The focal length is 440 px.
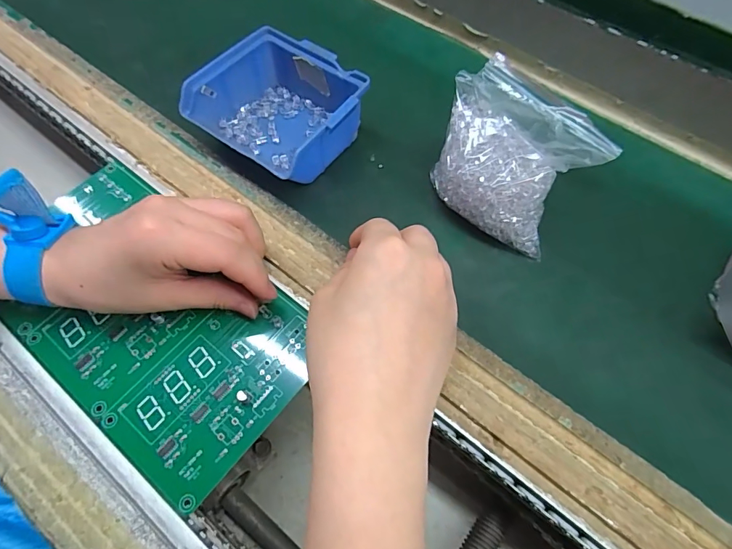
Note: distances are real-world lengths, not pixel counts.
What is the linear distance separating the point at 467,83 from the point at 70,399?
1.009 feet

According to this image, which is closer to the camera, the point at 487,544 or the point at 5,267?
the point at 5,267

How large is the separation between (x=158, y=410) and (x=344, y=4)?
38.8cm

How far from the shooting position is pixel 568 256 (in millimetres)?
294

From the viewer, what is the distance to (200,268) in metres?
0.234

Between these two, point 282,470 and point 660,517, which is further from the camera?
point 282,470

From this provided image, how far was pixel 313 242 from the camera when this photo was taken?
29.3 centimetres

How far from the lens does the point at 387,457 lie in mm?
171

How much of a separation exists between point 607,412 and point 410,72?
30.1 centimetres

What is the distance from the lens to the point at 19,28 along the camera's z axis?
392 millimetres

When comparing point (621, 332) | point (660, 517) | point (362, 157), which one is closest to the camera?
point (660, 517)

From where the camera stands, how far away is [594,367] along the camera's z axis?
0.259 meters

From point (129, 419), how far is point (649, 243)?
34.5cm

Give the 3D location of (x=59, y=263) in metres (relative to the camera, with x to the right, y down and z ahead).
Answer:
(-0.169, -0.006, 0.244)

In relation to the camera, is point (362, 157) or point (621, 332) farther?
point (362, 157)

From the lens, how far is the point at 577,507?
0.229 metres

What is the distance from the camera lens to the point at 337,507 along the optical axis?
0.164 meters

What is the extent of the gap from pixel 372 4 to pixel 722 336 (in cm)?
39.2

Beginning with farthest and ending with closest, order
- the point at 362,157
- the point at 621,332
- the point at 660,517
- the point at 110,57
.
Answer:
the point at 110,57, the point at 362,157, the point at 621,332, the point at 660,517

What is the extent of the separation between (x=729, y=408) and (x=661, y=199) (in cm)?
14.3

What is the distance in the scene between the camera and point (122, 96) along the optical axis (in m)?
0.350

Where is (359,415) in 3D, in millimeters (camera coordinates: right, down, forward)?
(-2, 56, 177)

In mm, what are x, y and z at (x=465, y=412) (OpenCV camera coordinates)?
(56, 78, 248)
